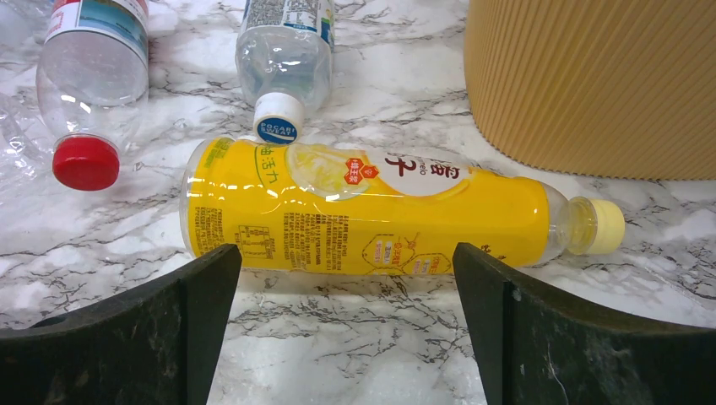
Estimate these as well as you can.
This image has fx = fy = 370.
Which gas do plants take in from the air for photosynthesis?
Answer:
Carbon dioxide
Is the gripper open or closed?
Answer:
The gripper is open, with its two black fingers spread apart.
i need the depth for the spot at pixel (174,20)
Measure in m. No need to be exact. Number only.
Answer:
0.35
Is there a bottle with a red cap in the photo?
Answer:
Yes, there is.
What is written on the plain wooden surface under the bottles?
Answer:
The surface under the bottles isn't plain wood; it has a white and grey marble pattern.
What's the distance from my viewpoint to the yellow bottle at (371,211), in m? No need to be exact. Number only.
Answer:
0.16
